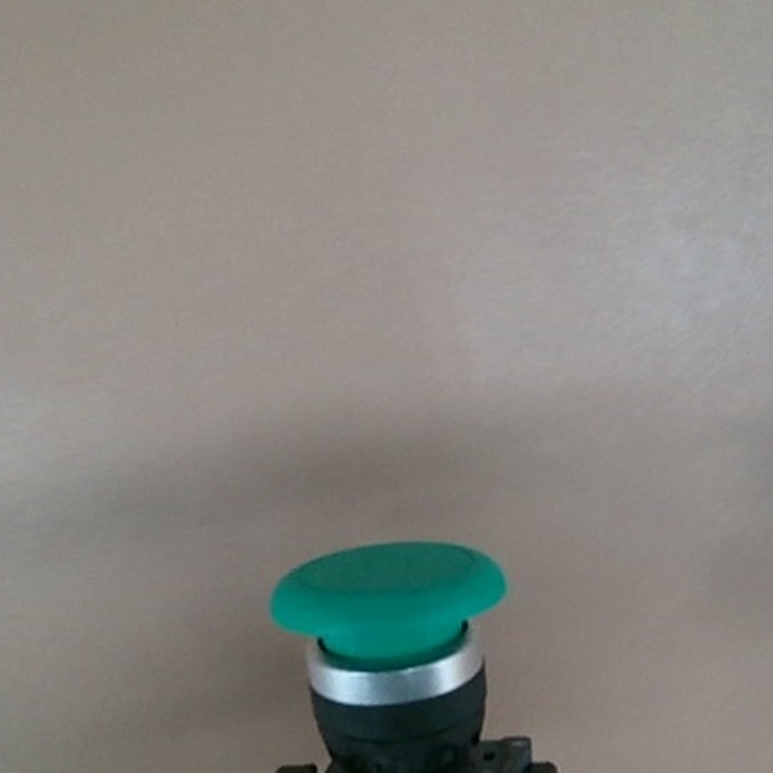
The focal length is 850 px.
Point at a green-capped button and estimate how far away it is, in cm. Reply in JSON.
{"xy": [385, 607], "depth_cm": 13.0}
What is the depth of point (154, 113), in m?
0.286
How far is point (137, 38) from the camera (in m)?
0.283
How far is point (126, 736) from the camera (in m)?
0.324
